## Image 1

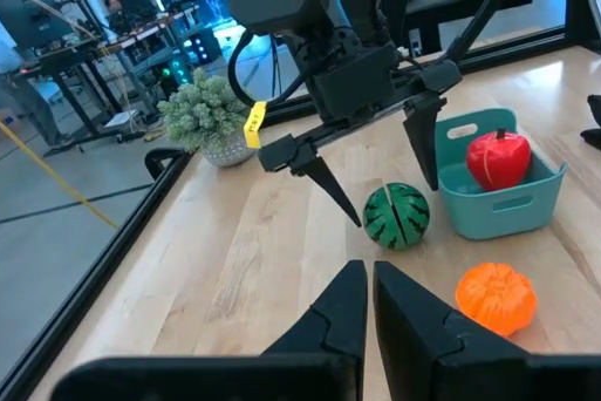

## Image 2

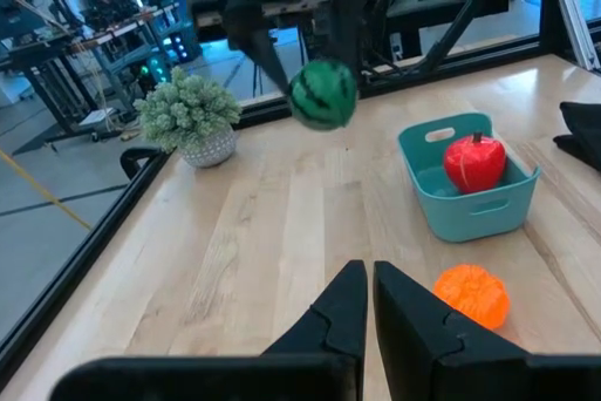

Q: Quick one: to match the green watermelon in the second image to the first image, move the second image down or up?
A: down
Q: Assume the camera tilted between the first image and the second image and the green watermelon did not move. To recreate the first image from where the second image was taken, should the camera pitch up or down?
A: up
